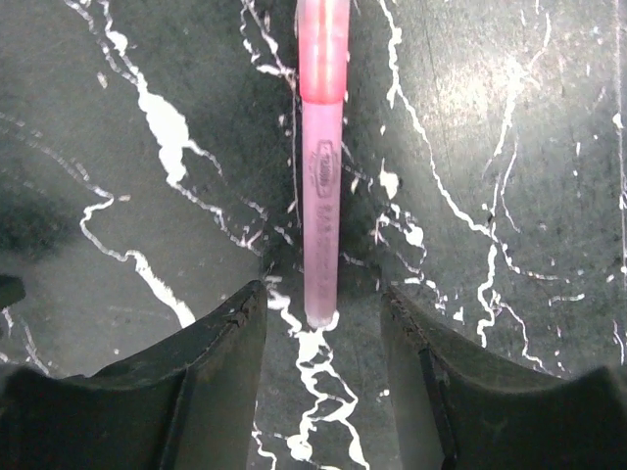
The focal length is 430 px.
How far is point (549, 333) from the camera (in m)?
0.170
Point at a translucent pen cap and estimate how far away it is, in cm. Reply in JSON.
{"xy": [328, 41], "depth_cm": 10.0}
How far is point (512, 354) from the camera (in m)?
0.176
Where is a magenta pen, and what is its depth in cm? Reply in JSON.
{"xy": [328, 77], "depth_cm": 10.5}
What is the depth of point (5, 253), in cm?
14.7
